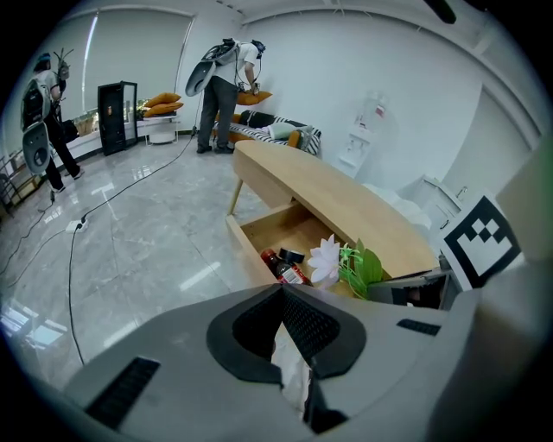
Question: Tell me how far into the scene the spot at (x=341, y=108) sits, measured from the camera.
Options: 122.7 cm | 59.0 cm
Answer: 122.7 cm

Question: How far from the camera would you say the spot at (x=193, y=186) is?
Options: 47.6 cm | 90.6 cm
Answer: 90.6 cm

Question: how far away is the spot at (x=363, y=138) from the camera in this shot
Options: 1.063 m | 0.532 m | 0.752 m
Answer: 1.063 m

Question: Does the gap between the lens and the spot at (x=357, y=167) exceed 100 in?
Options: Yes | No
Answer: No

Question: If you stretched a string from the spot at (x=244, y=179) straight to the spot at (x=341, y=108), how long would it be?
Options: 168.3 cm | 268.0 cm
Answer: 168.3 cm

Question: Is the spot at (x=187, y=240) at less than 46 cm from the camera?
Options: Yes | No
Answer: No

